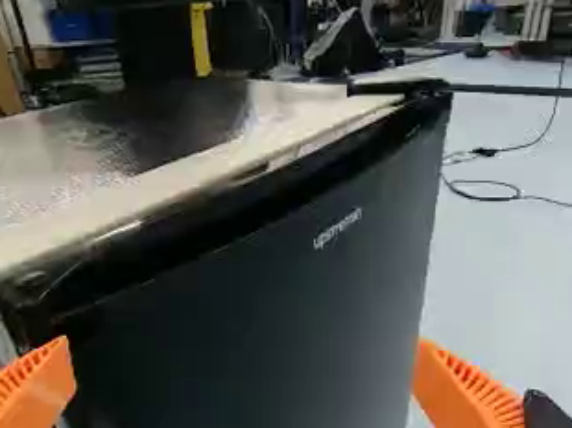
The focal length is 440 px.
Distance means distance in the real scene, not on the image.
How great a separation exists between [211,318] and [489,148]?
290.0 centimetres

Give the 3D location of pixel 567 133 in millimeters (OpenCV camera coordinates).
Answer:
(1774, -495, 2995)

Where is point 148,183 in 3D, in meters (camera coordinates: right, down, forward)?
(-0.087, -0.019, 0.273)

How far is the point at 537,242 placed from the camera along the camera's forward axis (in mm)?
1775

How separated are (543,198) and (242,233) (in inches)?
88.12

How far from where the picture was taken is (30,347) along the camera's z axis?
0.579 ft

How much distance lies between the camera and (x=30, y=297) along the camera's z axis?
6.76 inches

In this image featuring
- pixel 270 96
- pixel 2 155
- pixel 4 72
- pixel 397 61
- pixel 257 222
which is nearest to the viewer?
pixel 257 222

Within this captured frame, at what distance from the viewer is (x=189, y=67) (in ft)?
13.23

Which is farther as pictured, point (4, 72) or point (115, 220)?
point (4, 72)

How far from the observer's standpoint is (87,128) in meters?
0.42

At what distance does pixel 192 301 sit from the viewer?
23.6cm

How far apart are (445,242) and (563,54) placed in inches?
180.94

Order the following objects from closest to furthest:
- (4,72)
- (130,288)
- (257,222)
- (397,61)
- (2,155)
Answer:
(130,288) < (257,222) < (2,155) < (4,72) < (397,61)

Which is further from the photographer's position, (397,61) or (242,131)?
(397,61)

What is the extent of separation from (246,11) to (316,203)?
15.270 ft

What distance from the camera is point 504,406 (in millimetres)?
140

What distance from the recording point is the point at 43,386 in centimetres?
14.6

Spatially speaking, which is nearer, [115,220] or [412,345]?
[115,220]

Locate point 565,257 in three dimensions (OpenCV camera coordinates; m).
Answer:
(1.013, 0.165, 1.682)

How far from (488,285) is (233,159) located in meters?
1.44

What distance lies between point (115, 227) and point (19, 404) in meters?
0.11

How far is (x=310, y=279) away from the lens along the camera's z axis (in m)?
0.33
